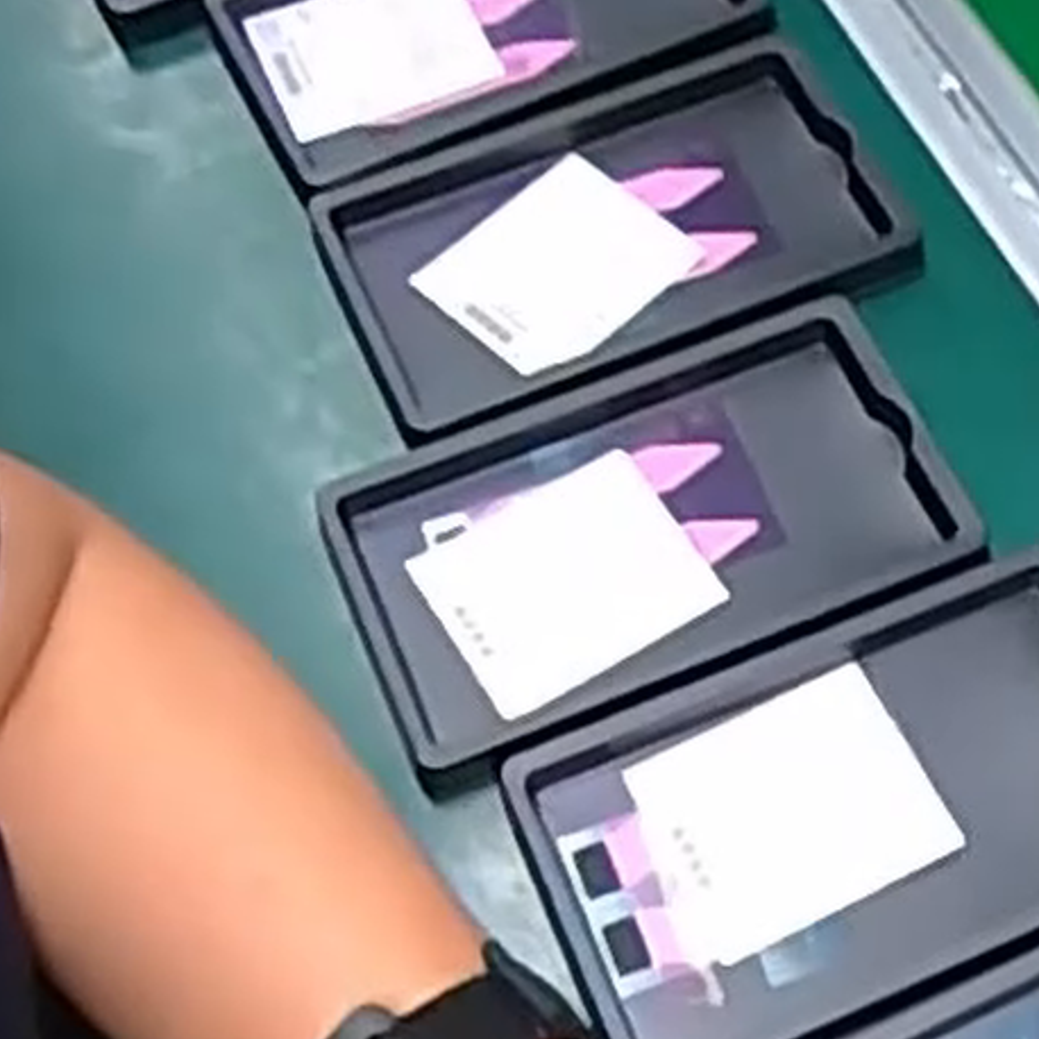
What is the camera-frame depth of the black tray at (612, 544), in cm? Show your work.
Opposite edges: (368, 649), (916, 409)
True span parallel to the image plane ~ 16.1 cm
Apparent span = sqrt((916 - 368)**2 + (649 - 409)**2) = 598 px
Focal length ~ 1820 px
Depth = focal length * true span / apparent span = 1820 * 16.1 / 598 = 49.0 cm
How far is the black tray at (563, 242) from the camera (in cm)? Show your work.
Opposite edges: (350, 327), (856, 142)
True span parallel to the image plane ~ 16.0 cm
Apparent span = sqrt((856 - 350)**2 + (327 - 142)**2) = 539 px
Depth = focal length * true span / apparent span = 1820 * 16.0 / 539 = 54.0 cm
